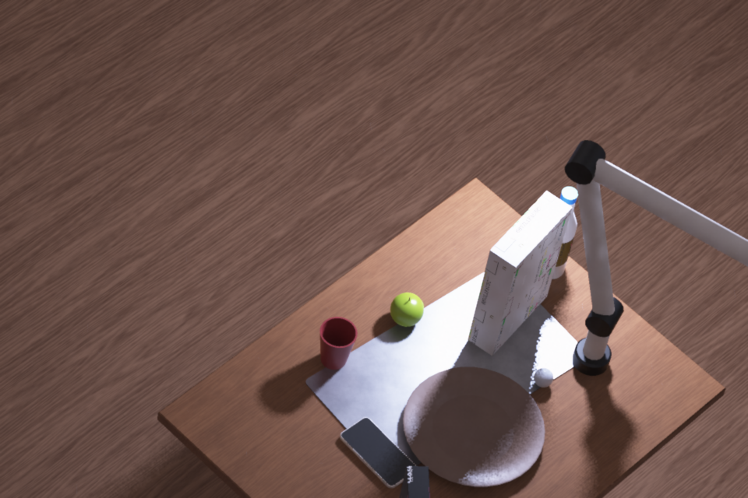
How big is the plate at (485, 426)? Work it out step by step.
True size ≈ 26.0 cm
Opposite edges: (403, 426), (544, 426)
Size in the image = 544 - 403 = 141 px
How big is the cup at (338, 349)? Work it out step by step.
True size ≈ 9.7 cm
Opposite edges: (338, 317), (338, 369)
Size in the image = 369 - 317 = 52 px
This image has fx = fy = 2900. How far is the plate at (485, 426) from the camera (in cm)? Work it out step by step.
Depth = focal length * true size / size in the image = 2900 * 26.0 / 141 = 534.8 cm
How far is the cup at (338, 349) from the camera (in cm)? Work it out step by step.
Depth = focal length * true size / size in the image = 2900 * 9.7 / 52 = 541.0 cm
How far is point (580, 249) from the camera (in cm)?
636.9
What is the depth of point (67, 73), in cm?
649.5
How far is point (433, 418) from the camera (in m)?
5.318
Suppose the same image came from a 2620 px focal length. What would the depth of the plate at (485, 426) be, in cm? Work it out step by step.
Depth = focal length * true size / size in the image = 2620 * 26.0 / 141 = 483.1 cm
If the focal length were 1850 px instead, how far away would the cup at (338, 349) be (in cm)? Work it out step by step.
Depth = focal length * true size / size in the image = 1850 * 9.7 / 52 = 345.1 cm
